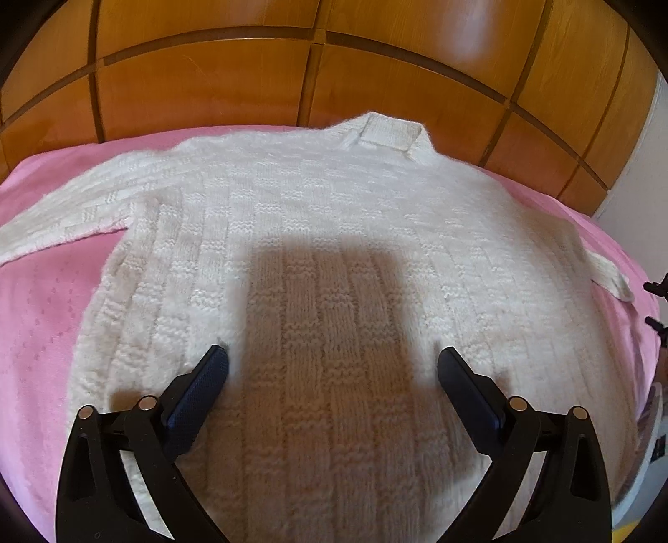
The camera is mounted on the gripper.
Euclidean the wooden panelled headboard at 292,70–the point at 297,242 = 33 centimeters
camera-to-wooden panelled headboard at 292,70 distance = 30 centimeters
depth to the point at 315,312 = 13 centimeters
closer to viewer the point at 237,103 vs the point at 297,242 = the point at 297,242
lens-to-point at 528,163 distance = 46 centimeters
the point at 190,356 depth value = 10 centimeters
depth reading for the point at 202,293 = 13 centimeters
